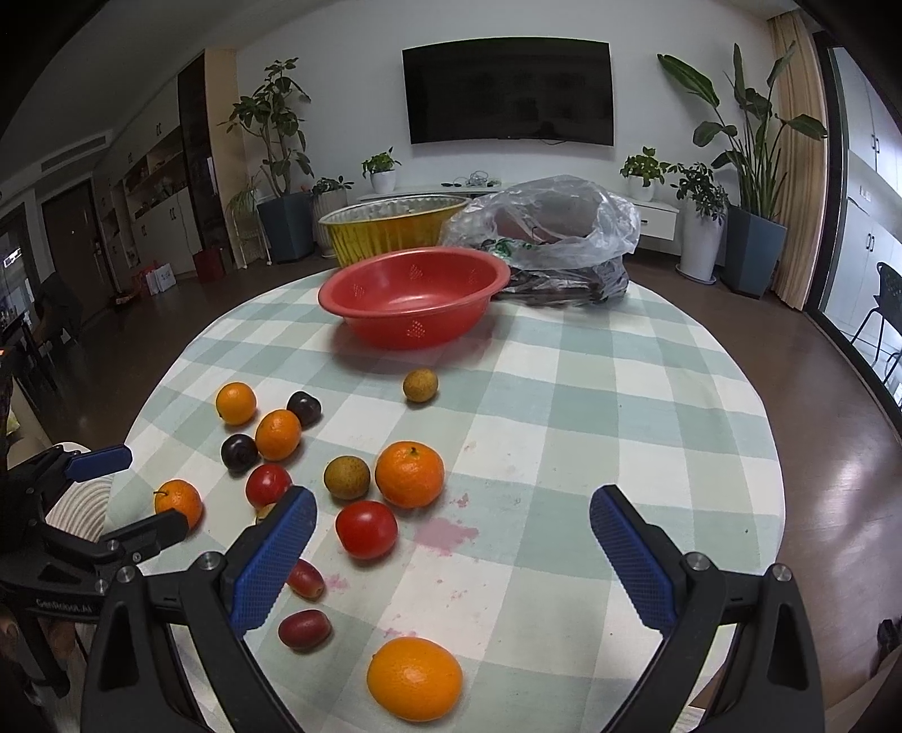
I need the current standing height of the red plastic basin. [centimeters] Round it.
I'd say 6 cm.
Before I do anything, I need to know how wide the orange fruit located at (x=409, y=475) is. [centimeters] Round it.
roughly 4 cm
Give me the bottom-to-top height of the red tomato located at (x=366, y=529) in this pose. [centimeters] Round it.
It's 3 cm tall.
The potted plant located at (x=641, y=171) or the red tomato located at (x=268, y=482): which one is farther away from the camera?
Looks like the potted plant.
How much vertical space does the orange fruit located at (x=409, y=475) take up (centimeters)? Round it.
Its top is 3 cm up.
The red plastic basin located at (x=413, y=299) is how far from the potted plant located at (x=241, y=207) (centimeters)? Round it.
Close to 287 cm.
